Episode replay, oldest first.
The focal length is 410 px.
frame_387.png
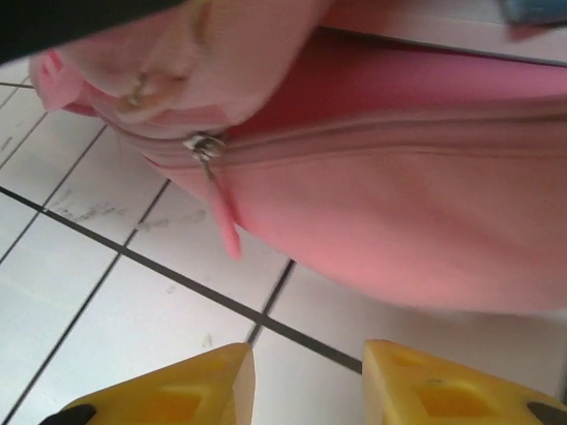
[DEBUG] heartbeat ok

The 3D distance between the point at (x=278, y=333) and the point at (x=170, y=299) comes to 0.060 m.
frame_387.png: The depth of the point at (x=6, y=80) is 0.452 m.
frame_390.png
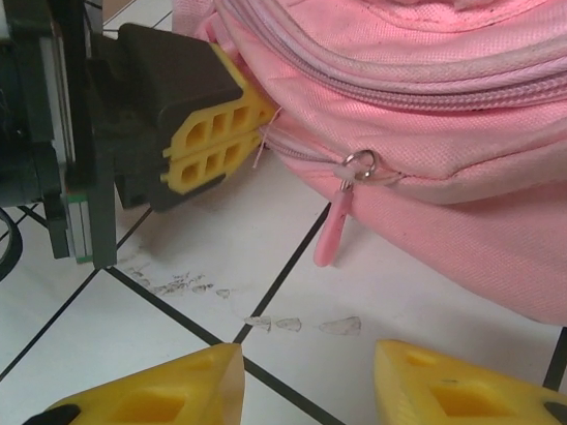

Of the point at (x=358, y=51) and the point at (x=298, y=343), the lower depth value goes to the point at (x=358, y=51).
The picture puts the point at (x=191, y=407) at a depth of 0.064 m.
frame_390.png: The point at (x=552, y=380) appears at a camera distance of 0.115 m.
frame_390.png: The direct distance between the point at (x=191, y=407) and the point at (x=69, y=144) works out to 0.094 m.
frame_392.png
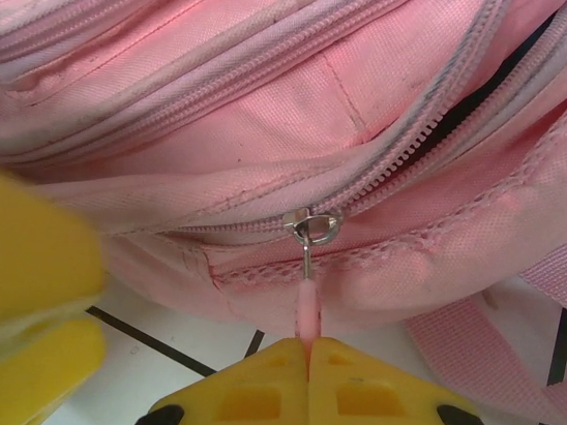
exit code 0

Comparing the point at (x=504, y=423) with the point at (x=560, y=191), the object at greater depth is the point at (x=504, y=423).
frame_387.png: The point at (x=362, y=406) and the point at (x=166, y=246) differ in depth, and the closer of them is the point at (x=362, y=406).
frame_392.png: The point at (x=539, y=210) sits 0.102 m from the camera.
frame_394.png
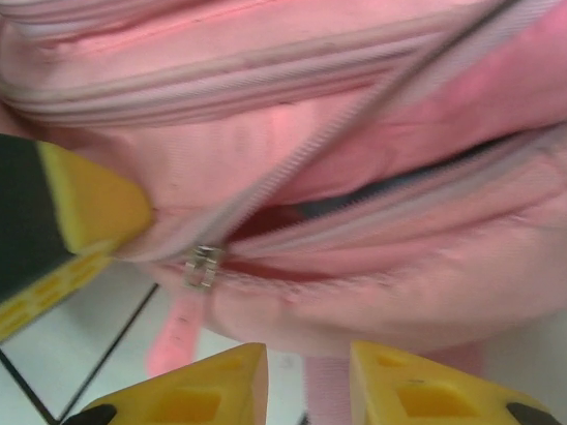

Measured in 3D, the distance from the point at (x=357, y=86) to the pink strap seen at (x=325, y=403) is 0.113 m.
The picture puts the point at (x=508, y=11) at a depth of 0.091 m.
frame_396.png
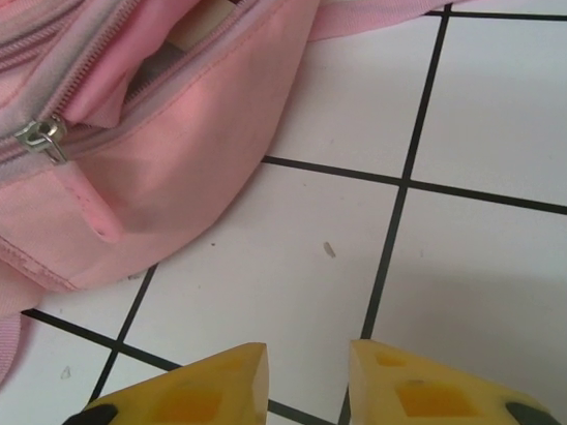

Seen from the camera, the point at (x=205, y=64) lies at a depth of 0.149 m.
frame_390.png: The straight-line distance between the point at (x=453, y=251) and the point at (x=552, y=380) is 0.046 m.
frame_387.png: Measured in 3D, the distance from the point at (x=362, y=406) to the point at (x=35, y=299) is 0.193 m.
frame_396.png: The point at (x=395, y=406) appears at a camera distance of 0.062 m.
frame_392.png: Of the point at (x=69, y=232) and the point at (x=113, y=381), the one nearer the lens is the point at (x=69, y=232).
